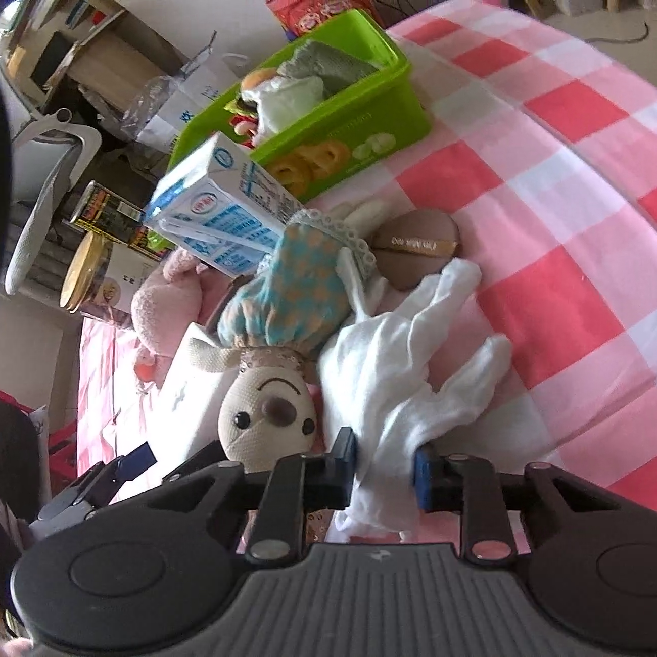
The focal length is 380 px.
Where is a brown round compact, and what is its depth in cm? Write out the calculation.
Position in the image: (415, 245)
Opposite edges: (377, 268), (455, 222)
Size in the image = √((455 - 377)² + (268 - 222)²) = 91 px
True size ≈ 5.2 cm
Depth = focal length × true size / size in the image = 380 × 5.2 / 91 = 21.7 cm
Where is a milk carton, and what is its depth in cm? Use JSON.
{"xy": [218, 203], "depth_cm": 18.8}
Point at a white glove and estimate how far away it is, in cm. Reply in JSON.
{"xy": [372, 368], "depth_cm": 13.7}
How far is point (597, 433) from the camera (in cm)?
14.0
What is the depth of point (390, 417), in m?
0.131
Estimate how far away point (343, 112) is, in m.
0.206
